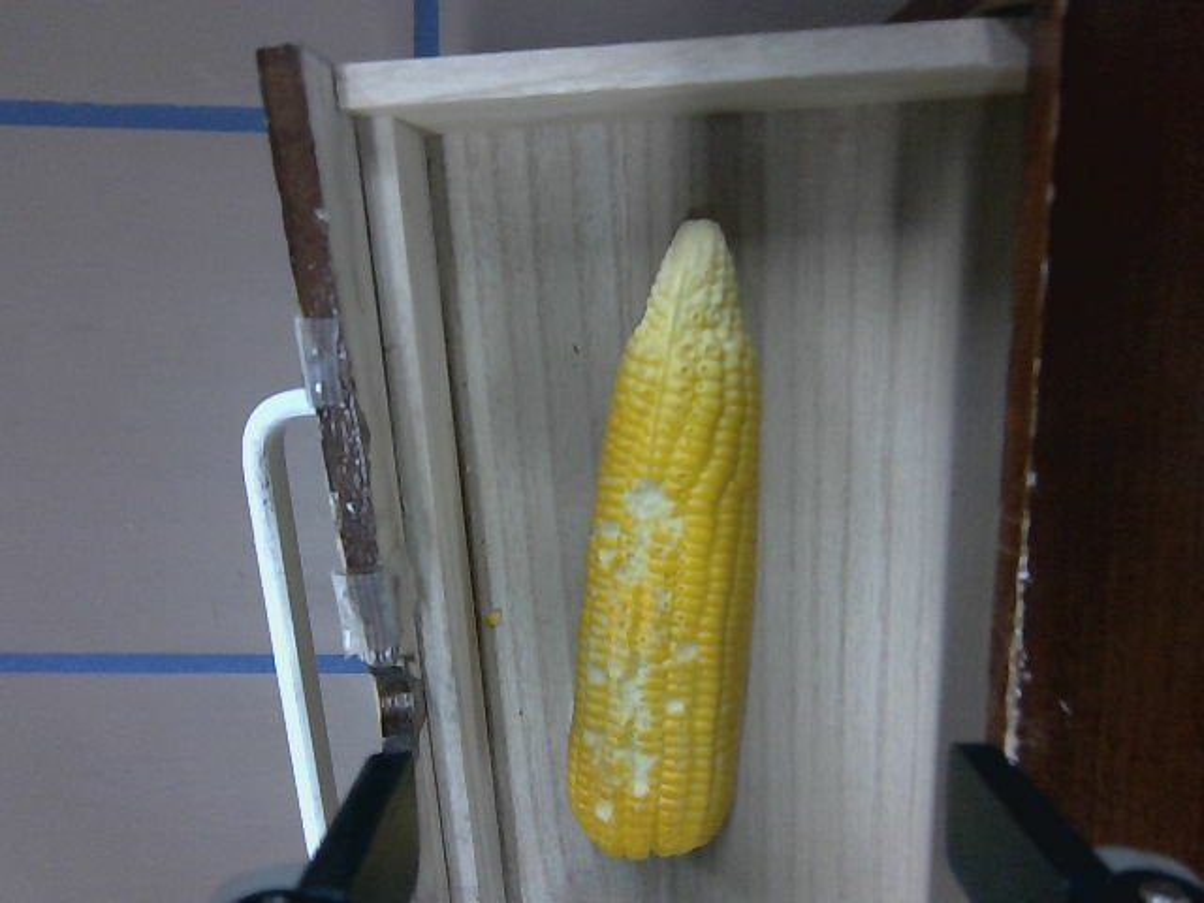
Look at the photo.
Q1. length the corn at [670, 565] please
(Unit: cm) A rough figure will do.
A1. around 18 cm

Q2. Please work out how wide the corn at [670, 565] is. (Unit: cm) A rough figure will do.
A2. around 5 cm

